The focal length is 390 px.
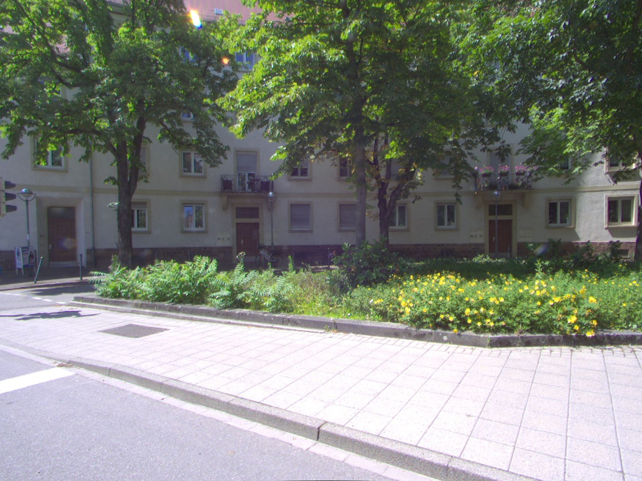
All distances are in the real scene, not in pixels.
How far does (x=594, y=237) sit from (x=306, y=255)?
54.3 ft

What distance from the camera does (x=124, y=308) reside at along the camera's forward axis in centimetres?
884

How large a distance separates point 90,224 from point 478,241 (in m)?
21.8

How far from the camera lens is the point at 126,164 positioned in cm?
1787

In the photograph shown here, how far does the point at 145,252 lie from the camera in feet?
71.1

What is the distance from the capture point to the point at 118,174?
21222mm

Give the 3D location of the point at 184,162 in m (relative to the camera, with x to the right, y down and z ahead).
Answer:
(-7.80, -4.26, 22.74)

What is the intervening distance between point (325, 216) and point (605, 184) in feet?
52.2

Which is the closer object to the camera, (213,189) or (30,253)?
(30,253)

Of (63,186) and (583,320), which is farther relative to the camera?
(63,186)

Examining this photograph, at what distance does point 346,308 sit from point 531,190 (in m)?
19.9

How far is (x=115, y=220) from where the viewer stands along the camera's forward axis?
21146mm

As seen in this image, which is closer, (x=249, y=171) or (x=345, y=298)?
(x=345, y=298)

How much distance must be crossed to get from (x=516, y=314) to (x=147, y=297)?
24.7ft

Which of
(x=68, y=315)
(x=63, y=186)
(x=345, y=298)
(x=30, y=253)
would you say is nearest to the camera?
(x=345, y=298)

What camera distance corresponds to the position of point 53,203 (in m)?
20.4

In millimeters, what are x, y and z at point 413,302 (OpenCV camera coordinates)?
(1300, 843, 5535)

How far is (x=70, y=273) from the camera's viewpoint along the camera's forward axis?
18.0 metres

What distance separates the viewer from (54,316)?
8544mm

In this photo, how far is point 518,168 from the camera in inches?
896

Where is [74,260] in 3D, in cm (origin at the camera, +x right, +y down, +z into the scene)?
(-1303, 104, 2094)

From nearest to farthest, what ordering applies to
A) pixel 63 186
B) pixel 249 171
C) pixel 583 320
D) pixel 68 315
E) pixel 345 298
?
pixel 583 320
pixel 345 298
pixel 68 315
pixel 63 186
pixel 249 171

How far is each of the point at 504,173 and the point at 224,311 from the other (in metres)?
20.2
